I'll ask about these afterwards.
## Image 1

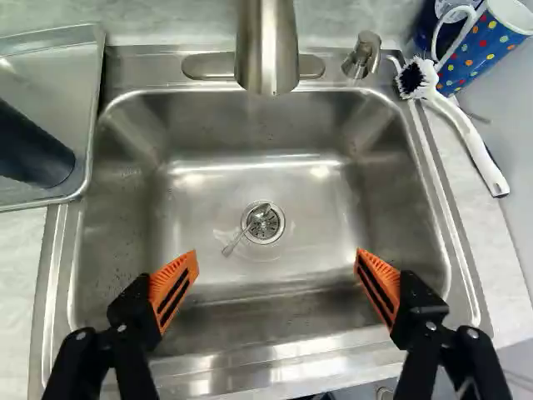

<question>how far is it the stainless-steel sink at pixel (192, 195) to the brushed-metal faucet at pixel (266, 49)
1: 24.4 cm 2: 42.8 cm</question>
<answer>2</answer>
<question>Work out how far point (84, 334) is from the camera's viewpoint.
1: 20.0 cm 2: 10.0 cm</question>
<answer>2</answer>
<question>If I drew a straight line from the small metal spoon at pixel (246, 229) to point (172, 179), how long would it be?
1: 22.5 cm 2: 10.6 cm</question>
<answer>1</answer>
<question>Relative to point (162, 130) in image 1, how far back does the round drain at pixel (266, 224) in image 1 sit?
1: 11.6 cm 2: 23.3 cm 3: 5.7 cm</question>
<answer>1</answer>
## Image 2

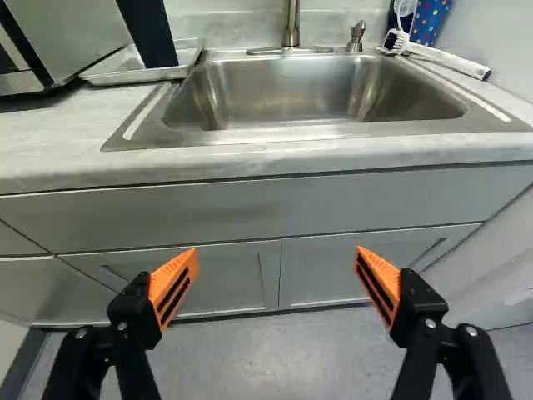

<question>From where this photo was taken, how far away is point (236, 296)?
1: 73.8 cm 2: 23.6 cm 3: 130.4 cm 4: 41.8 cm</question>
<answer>1</answer>
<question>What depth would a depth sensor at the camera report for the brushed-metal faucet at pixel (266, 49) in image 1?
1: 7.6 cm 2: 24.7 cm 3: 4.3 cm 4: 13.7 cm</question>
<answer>4</answer>
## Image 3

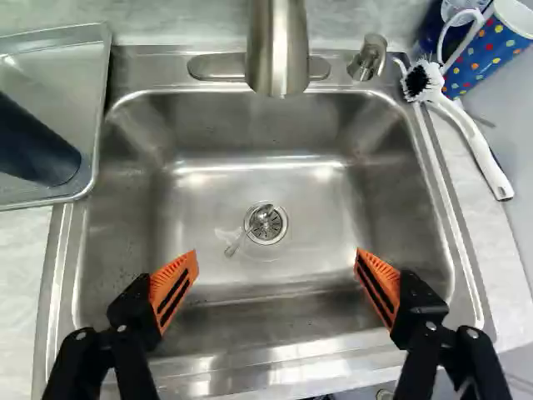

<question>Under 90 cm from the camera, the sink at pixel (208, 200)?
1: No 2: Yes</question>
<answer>2</answer>
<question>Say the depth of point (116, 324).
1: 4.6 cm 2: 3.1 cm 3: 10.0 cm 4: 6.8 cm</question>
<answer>3</answer>
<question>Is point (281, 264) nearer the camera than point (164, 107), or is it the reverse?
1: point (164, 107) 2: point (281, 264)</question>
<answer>1</answer>
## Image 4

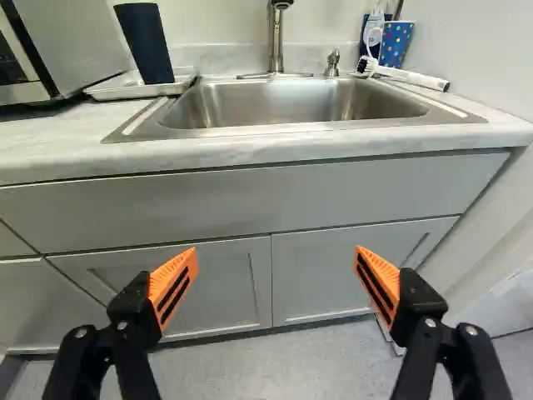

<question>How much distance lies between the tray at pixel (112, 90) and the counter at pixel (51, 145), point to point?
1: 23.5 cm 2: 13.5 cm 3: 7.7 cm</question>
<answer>1</answer>
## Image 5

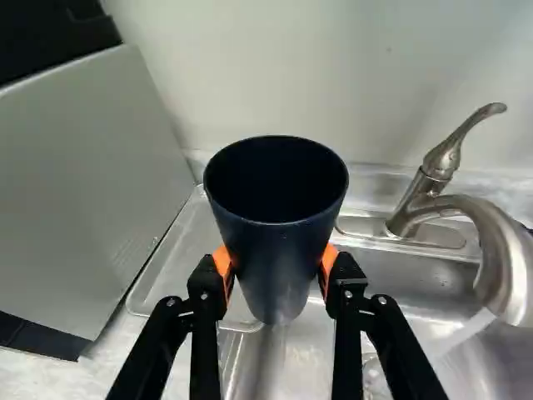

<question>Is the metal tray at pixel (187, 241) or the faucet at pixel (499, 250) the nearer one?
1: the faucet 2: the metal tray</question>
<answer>1</answer>
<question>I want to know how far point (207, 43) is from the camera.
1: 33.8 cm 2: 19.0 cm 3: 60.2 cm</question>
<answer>1</answer>
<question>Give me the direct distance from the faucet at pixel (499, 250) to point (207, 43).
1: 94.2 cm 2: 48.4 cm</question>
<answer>2</answer>
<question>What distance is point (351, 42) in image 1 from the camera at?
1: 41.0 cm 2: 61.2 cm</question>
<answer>1</answer>
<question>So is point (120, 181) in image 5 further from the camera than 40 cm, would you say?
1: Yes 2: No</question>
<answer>2</answer>
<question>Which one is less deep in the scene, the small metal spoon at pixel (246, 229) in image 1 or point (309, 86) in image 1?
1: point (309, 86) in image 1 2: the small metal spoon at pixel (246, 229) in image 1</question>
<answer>1</answer>
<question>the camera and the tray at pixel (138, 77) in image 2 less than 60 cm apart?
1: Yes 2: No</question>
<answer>1</answer>
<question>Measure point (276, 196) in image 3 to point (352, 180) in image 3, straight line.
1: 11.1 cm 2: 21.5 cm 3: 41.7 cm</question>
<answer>2</answer>
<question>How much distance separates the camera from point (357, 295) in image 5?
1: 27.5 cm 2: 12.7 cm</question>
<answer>2</answer>
